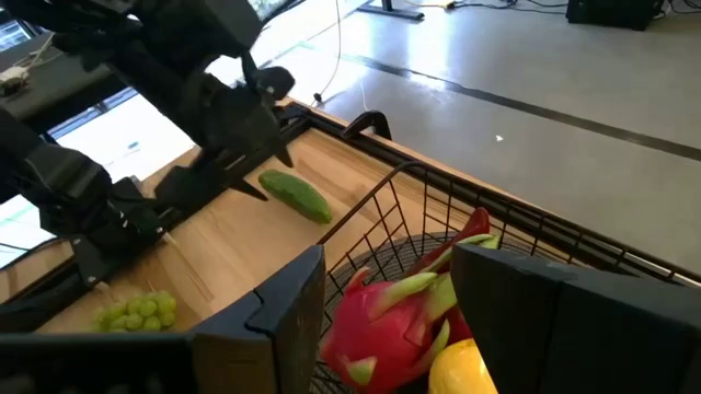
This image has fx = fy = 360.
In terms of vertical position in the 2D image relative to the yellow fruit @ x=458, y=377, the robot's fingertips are further up.
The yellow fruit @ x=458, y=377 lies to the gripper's right.
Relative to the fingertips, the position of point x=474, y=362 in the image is lower.
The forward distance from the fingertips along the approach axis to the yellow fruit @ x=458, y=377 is 8.2 cm.
